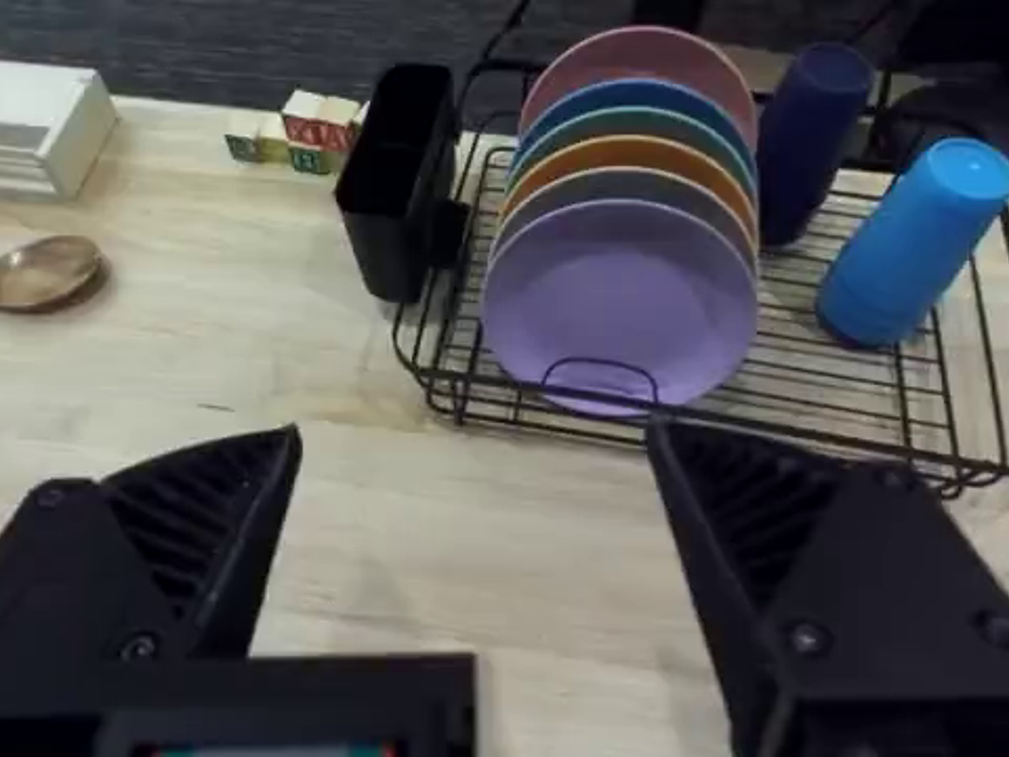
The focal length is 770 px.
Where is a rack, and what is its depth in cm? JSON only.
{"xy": [904, 402], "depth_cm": 55.7}
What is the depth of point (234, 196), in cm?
67.3
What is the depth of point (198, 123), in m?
0.723
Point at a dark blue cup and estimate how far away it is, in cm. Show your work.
Position in the image: (820, 95)
Opposite edges: (759, 125), (841, 159)
Apparent size = √((841 - 759)² + (159 - 125)²) = 89 px
Actual size ≈ 6.2 cm
Depth = focal length · actual size / apparent size = 770 · 6.2 / 89 = 53.6 cm
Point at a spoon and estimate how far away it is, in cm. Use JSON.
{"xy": [26, 282], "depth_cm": 61.8}
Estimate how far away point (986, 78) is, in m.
1.380
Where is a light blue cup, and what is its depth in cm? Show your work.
Position in the image: (904, 255)
Opposite edges: (844, 338), (986, 145)
Apparent size = √((986 - 844)² + (338 - 145)²) = 240 px
Actual size ≈ 15.5 cm
Depth = focal length · actual size / apparent size = 770 · 15.5 / 240 = 49.7 cm
